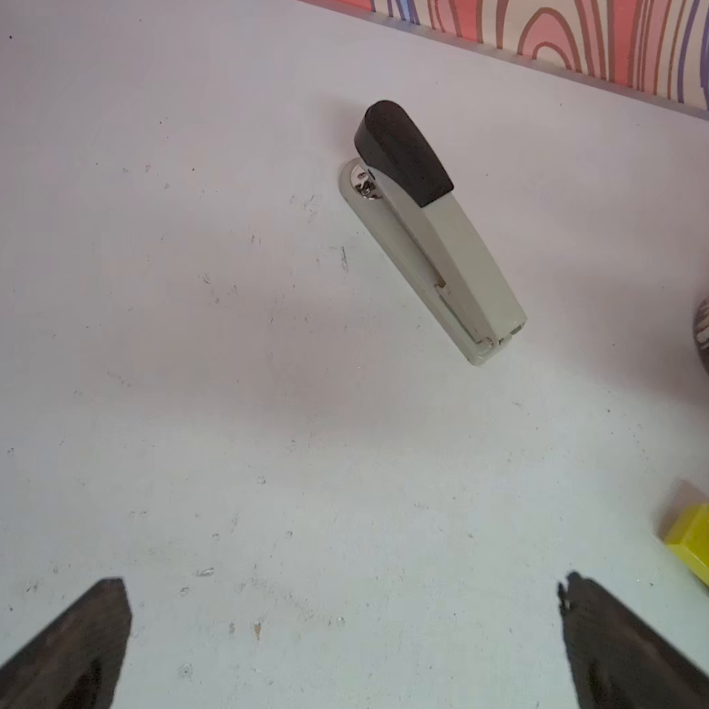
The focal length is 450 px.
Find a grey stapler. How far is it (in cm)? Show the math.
Pixel: (394, 183)
Edge pixels: (357, 131), (510, 338)
Size in the image = √((510 − 357)² + (338 − 131)²) = 257 px
Actual size ≈ 13.8 cm
Distance = focal length × actual size ÷ size in the image = 450 × 13.8 ÷ 257 = 24.2 cm
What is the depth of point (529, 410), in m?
0.267
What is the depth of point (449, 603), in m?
0.227
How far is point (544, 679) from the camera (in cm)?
22.1
